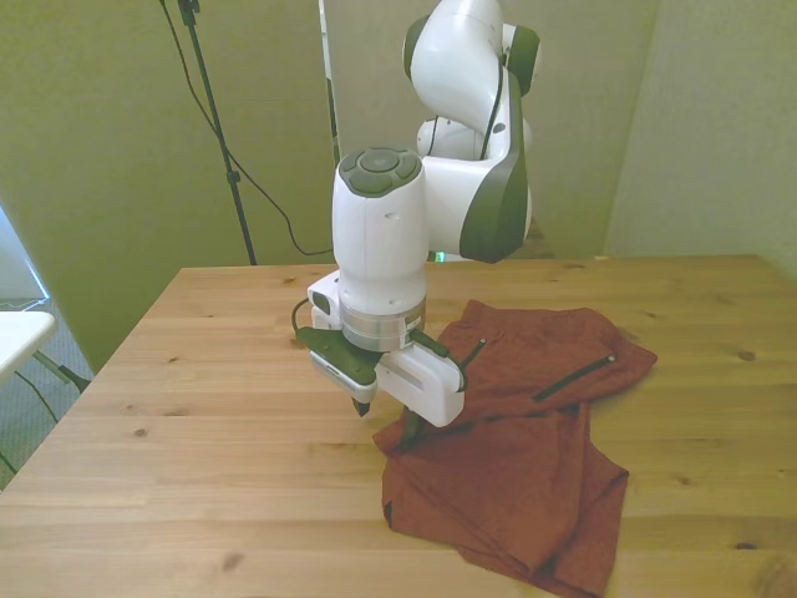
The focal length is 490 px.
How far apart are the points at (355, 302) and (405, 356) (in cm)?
7.7
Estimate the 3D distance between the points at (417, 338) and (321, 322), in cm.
14.4
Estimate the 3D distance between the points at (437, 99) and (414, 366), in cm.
33.8
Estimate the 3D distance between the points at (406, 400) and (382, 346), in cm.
7.5
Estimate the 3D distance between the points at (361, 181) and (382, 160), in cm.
3.2
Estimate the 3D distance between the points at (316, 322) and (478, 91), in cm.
32.2
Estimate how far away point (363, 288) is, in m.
0.442
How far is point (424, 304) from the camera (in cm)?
48.2
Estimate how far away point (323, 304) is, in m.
0.521
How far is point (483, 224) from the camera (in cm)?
45.9
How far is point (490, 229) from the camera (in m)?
0.458
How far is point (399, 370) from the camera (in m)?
0.506
